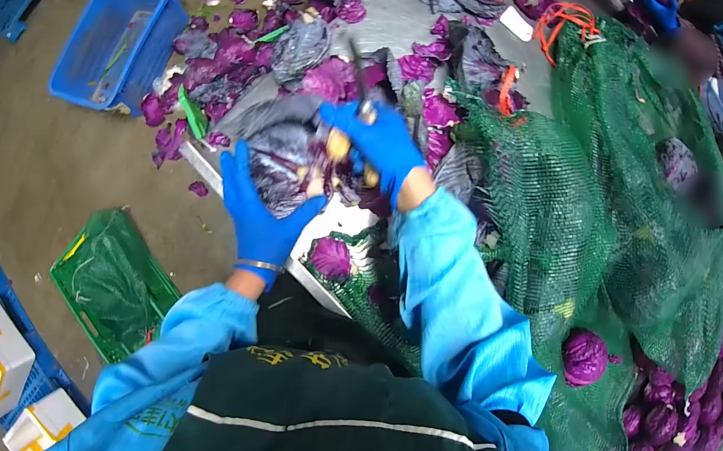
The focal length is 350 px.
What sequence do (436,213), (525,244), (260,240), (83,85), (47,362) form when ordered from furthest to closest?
(47,362) → (83,85) → (525,244) → (260,240) → (436,213)

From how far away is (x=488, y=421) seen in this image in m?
0.23

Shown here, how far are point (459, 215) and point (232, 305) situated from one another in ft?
0.84

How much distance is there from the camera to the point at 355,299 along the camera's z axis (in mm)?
530

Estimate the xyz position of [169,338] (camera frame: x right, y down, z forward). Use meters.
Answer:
(-0.214, 0.131, 0.337)

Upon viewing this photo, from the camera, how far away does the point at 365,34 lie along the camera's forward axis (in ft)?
1.76

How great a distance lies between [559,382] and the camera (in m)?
0.52

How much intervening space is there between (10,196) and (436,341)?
7.268ft

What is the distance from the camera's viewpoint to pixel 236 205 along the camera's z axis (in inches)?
15.57

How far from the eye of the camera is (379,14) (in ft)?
1.78

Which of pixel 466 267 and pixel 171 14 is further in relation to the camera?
pixel 171 14

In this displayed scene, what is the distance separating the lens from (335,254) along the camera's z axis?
1.756ft

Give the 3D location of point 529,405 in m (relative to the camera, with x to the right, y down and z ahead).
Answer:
(0.160, 0.157, 0.258)

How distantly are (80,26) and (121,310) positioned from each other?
1231 millimetres

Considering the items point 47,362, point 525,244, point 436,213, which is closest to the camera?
point 436,213

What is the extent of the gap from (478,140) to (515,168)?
68mm

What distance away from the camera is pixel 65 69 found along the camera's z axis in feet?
3.07

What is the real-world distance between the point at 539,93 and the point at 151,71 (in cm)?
135.7

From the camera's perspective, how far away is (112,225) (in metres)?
1.04

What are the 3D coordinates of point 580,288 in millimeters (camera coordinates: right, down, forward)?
(352, 93, 465)

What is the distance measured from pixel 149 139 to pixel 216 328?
1.24m

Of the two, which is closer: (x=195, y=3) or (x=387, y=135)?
(x=387, y=135)

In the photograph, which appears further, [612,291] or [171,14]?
[171,14]
